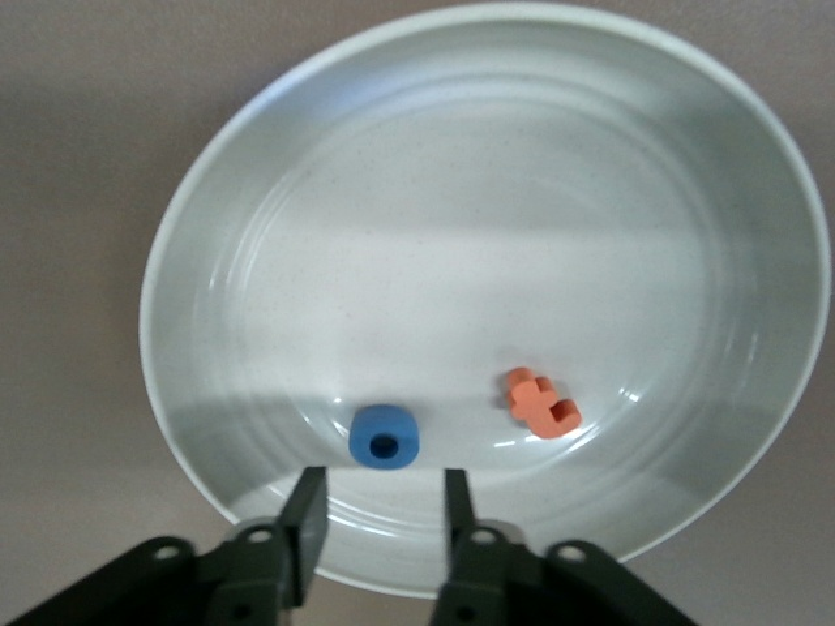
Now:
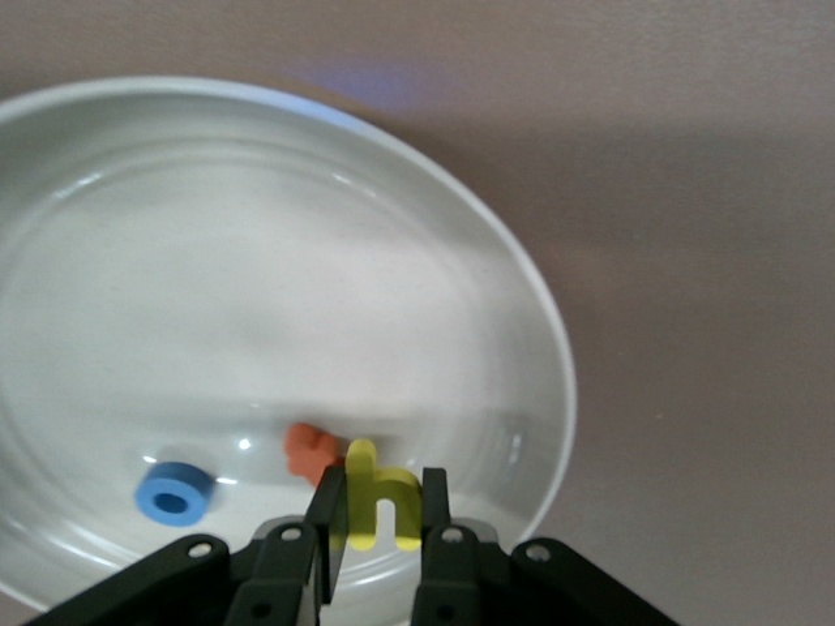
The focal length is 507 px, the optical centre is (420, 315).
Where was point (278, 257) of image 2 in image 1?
[534, 194]
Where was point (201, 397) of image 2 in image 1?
[431, 340]
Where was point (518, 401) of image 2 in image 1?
[750, 338]
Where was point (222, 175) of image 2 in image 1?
[497, 108]
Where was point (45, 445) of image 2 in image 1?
[274, 391]
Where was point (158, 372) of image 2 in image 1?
[394, 315]
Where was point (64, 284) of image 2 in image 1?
[322, 225]
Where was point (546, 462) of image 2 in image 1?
[781, 397]
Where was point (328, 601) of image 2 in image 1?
on the gripper
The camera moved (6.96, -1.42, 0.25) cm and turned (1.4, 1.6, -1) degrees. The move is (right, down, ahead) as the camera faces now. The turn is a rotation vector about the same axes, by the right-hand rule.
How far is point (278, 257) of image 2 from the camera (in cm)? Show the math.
Same point in image 1: (534, 194)
Lens distortion: small
Corrected for the turn = (534, 194) rotated by (-1.4, -1.6, 1) degrees = (521, 210)
Disparity in x = 521 - 278 = 243 px
Pixels from centre = 521 - 420 = 101 px
Depth = (focal length * move right - pixels from centre * move ahead) / disparity = (507 * 6.96 - 101 * 0.25) / 243 = (3528.72 - 25.25) / 243 = 3503.47 / 243 = 14.4 cm
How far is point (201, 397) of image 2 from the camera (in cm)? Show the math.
Same point in image 1: (431, 340)
Lens distortion: small
Corrected for the turn = (431, 340) rotated by (-1.4, -1.6, 1) degrees = (416, 352)
Disparity in x = 416 - 201 = 215 px
Pixels from centre = 416 - 420 = -4 px
Depth = (focal length * move right - pixels from centre * move ahead) / disparity = (507 * 6.96 - (-4) * 0.25) / 215 = (3528.72 - (-1)) / 215 = 3529.72 / 215 = 16.4 cm
